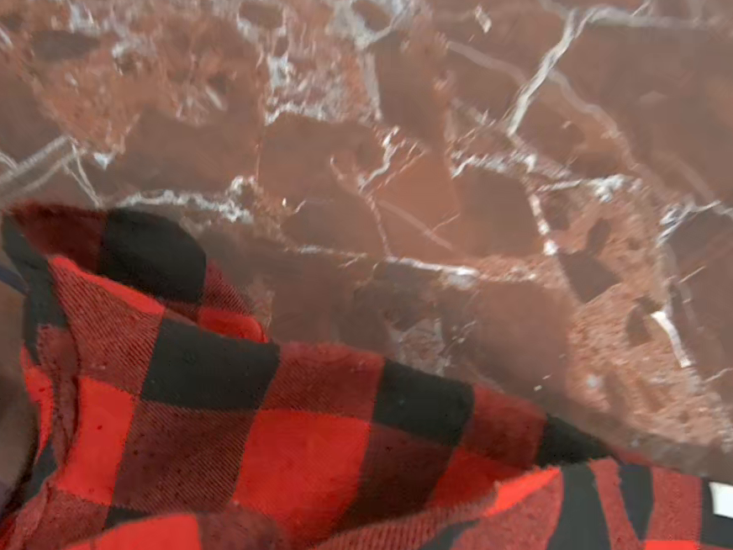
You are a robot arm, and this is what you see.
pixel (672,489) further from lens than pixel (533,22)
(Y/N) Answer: N.
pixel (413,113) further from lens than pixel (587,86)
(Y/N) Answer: N.
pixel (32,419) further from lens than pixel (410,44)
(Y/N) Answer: N.
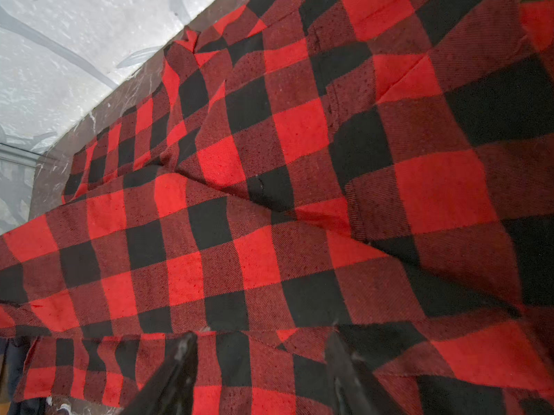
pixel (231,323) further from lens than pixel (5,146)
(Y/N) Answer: N.
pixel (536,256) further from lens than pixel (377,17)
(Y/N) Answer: N.
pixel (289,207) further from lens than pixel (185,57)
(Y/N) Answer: N.
